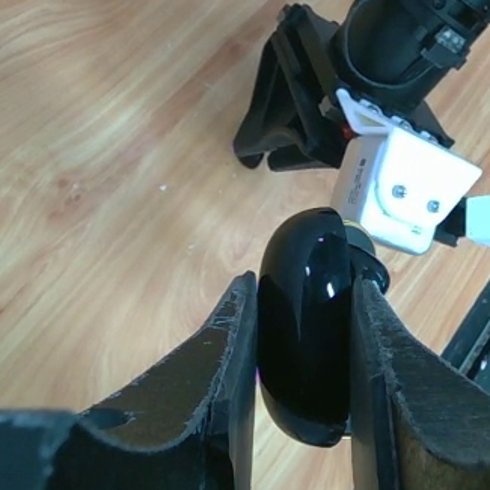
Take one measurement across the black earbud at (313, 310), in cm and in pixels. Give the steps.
Real size ≈ 4.7 cm
Edge pixels: (280, 426), (341, 218)
Size in pixels = √((341 - 280)² + (426 - 218)²) = 217 px
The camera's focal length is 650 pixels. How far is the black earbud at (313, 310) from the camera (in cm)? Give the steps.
Depth = focal length · real size / size in pixels = 650 · 4.7 / 217 = 14.1 cm
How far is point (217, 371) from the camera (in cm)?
9.4
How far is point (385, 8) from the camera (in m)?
0.300
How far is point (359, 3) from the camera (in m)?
0.314
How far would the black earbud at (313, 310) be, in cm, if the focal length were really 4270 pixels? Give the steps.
Depth = focal length · real size / size in pixels = 4270 · 4.7 / 217 = 92.5 cm
